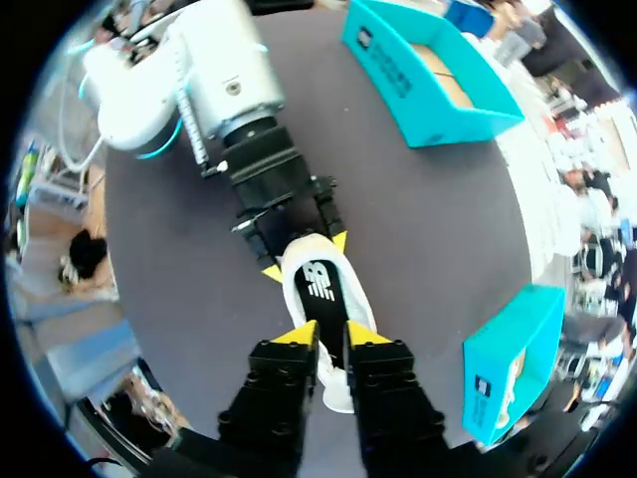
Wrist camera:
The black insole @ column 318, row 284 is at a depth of 27 cm.
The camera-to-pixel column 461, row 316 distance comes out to 35 cm.
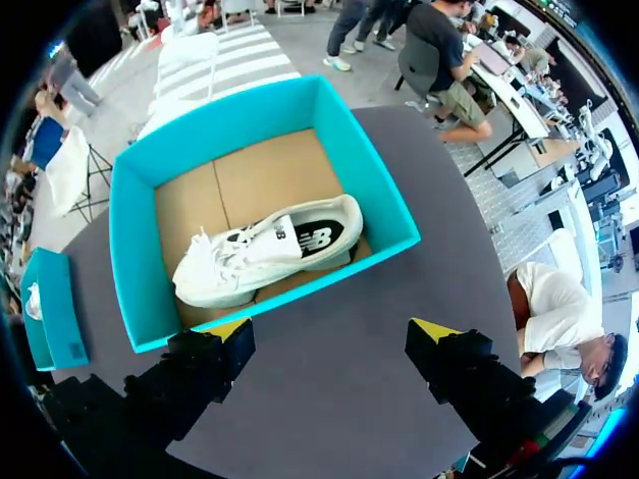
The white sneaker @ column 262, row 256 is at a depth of 24 cm.
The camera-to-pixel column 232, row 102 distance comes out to 26 cm.
